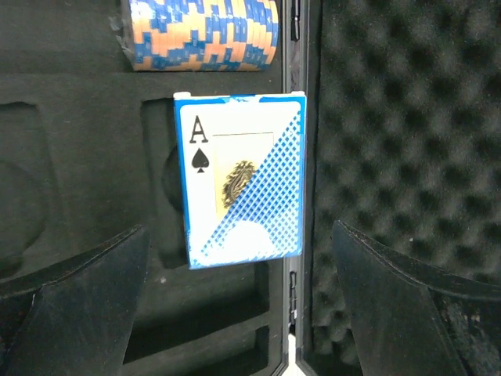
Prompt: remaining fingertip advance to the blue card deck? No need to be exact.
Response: 26 millimeters.

